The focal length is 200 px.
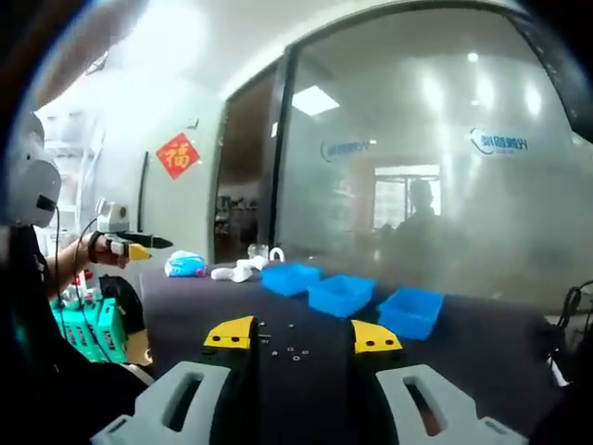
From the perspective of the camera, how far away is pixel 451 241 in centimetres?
51.0

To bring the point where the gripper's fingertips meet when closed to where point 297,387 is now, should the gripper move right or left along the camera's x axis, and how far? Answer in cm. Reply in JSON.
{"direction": "left", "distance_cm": 2.4}

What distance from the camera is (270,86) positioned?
1.21 m

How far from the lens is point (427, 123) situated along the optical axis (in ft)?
1.76

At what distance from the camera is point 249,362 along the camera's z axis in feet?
0.20

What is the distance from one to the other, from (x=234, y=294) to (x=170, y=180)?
1.51 metres

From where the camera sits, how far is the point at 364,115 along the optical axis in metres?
0.70

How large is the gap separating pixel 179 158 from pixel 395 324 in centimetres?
192.0

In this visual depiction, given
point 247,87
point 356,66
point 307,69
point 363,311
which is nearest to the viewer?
point 363,311

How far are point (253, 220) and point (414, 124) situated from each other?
121.3 cm

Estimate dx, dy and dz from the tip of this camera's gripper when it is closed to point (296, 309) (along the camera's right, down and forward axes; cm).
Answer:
(-3.6, 13.2, 30.6)

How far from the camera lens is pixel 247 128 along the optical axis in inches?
54.90

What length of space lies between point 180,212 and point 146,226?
13.91 inches

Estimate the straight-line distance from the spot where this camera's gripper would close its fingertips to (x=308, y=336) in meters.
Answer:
0.24

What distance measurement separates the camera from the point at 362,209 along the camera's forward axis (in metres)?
0.73

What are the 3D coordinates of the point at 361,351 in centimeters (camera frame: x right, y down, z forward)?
(2.4, 5.3, 7.1)

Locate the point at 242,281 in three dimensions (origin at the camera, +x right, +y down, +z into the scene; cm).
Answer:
(-20.9, 16.7, 58.9)

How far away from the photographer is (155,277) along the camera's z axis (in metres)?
0.48

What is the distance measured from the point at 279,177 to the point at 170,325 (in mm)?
909

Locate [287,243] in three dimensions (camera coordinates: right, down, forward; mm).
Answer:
(-103, 74, 1012)

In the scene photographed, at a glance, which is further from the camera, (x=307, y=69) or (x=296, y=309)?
(x=307, y=69)

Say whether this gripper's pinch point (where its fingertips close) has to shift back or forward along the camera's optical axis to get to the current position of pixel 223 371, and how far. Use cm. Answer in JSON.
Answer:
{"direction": "back", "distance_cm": 7.6}

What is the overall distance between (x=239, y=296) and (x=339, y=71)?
3.569ft

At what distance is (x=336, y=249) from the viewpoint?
813 millimetres

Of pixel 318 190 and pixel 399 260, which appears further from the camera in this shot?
pixel 318 190

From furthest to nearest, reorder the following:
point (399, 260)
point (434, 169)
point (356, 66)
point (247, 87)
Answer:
point (247, 87), point (356, 66), point (399, 260), point (434, 169)

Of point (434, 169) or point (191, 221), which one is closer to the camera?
point (434, 169)
